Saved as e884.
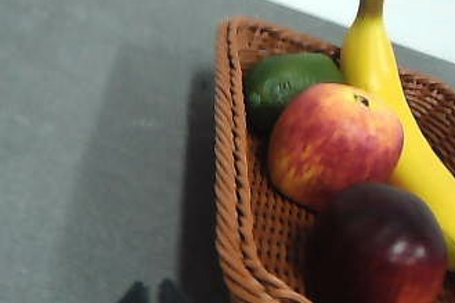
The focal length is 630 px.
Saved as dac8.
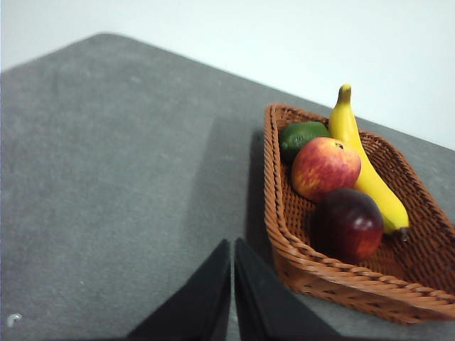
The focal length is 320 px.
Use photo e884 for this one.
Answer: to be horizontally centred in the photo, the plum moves left.
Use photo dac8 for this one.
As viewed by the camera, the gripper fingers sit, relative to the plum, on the left.
